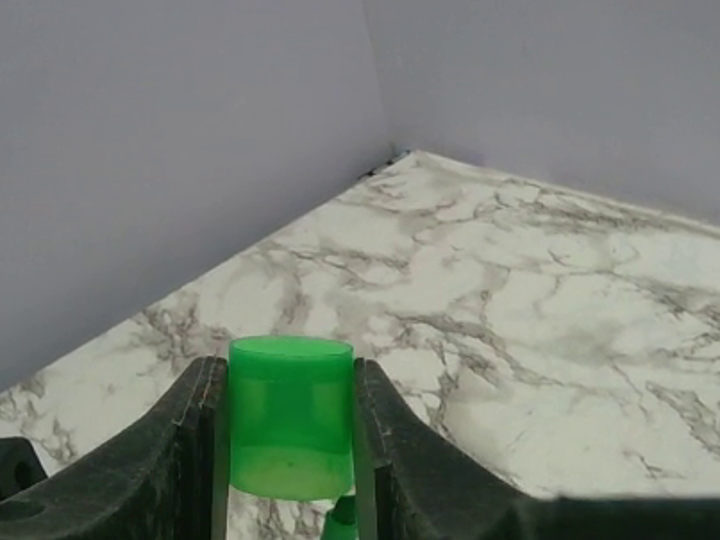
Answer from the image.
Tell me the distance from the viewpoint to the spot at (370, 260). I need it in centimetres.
64.4 cm
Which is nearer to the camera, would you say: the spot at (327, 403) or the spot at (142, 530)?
the spot at (142, 530)
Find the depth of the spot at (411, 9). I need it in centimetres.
72.0 cm
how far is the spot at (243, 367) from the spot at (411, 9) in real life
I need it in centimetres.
65.5 cm
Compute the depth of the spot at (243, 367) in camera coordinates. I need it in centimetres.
13.4 cm
